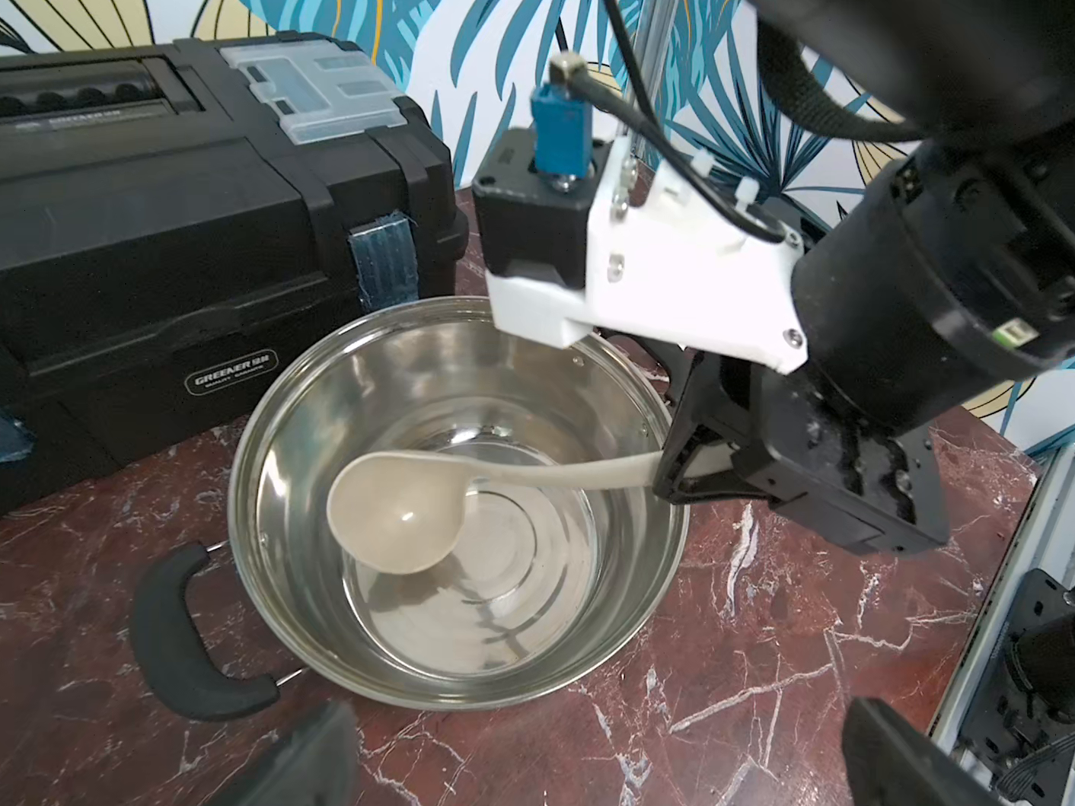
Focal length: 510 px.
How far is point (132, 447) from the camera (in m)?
0.368
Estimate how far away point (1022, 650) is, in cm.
41.8
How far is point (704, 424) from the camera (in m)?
0.159
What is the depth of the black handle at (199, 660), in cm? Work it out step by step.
Real span ≈ 7.8 cm
Edges: (150, 566), (230, 718)
Span in the image = √((230 − 150)² + (718 − 566)²) = 172 px
Distance = focal length × real span ÷ span in the image = 510 × 7.8 ÷ 172 = 23.1 cm
